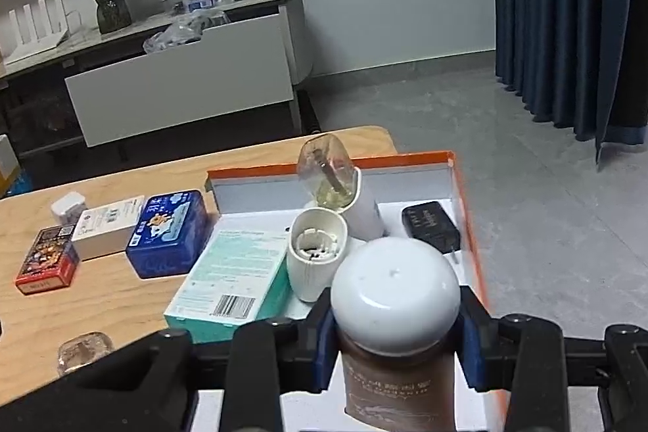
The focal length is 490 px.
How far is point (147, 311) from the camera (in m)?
0.350
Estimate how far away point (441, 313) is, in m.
0.105
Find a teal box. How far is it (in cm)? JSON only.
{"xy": [234, 285], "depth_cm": 32.4}
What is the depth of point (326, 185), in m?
0.353
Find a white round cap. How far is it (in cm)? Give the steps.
Position in the image: (395, 290)
Edges: (331, 296), (459, 296)
Span in the image = 459 - 331 = 128 px
Real span ≈ 2.9 cm
Distance = focal length * real span / span in the image = 490 * 2.9 / 128 = 11.1 cm
